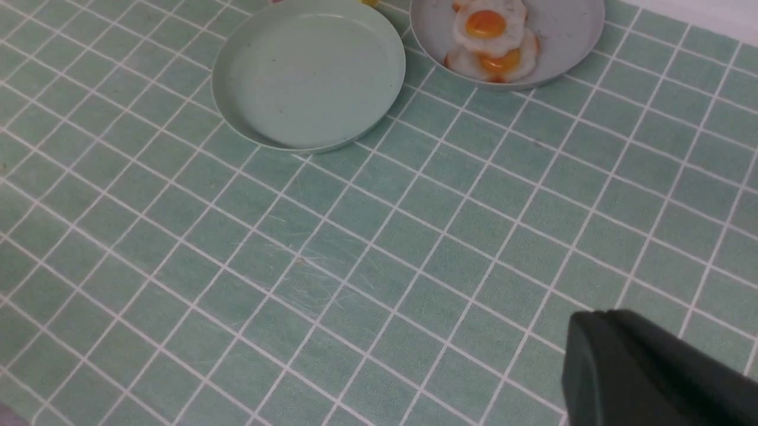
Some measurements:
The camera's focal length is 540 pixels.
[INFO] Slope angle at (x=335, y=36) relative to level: 4 deg
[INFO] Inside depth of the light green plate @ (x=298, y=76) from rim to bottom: 1.4 cm
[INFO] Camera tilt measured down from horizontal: 62 deg
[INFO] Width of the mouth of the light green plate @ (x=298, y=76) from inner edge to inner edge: 17.8 cm
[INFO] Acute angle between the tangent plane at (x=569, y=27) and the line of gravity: 87 deg
